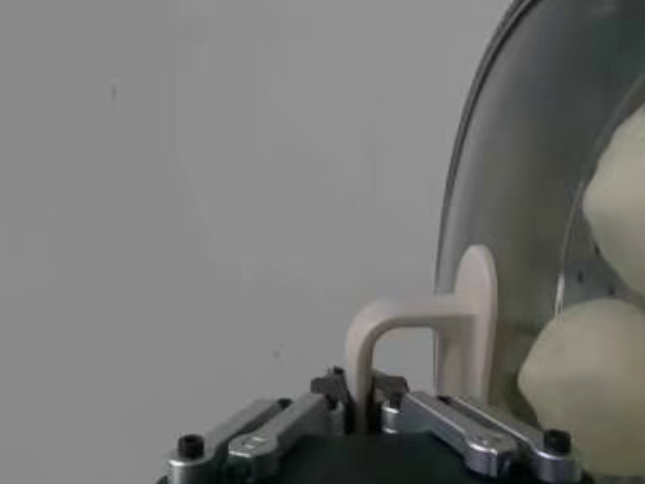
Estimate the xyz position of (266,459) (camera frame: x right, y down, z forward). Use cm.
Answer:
(-1.6, 6.1, 15.4)

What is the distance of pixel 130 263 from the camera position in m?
0.478

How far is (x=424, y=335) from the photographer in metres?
0.495

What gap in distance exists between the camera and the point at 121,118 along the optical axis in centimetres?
46.4

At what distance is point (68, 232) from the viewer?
47.4cm

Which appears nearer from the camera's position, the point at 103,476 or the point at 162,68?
the point at 162,68

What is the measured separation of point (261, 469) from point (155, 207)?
0.357m

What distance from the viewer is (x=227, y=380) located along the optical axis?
492 mm

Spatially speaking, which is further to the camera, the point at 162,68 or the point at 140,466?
the point at 140,466

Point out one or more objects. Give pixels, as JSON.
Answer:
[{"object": "round clear glass cover", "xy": [508, 190]}]

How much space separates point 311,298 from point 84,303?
0.198 meters

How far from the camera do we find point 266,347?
49.0 centimetres

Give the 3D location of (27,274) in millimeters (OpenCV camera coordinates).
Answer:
(-255, 29, 477)

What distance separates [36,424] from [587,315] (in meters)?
0.471

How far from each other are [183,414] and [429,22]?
0.401 meters

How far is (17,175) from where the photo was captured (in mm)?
467

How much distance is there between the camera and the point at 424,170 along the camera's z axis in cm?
47.5
